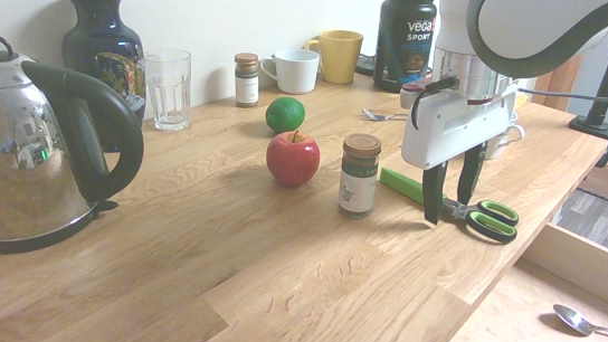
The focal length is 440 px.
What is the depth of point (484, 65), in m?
0.48
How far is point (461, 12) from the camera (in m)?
0.47
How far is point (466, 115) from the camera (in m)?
0.52
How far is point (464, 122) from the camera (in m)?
0.52
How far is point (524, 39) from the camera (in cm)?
35.1
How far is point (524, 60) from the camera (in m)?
0.36
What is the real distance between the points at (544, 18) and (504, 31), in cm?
3.0
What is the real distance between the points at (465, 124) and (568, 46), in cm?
18.8
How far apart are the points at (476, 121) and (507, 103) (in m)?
0.07
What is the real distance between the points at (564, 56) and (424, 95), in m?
0.15
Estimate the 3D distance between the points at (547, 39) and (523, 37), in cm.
1.7
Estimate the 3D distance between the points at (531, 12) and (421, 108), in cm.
15.8
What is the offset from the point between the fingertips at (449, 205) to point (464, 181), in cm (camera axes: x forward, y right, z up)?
2.0, 2.7, 2.9
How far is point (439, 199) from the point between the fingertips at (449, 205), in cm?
5.7
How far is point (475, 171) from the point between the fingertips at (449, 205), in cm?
5.8
